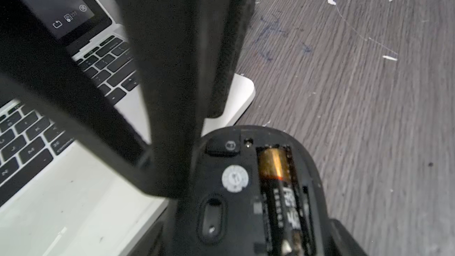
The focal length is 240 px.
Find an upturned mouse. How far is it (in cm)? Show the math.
Position in the image: (238, 190)
Edge pixels: (173, 222), (329, 223)
Size in pixels = √((329 - 173)² + (223 - 222)²) = 156 px
Physical size ≈ 5.3 cm
Depth = focal length · physical size / size in pixels = 240 · 5.3 / 156 = 8.2 cm
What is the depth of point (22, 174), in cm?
15.9
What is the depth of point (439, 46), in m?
0.152
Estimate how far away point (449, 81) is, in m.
0.135
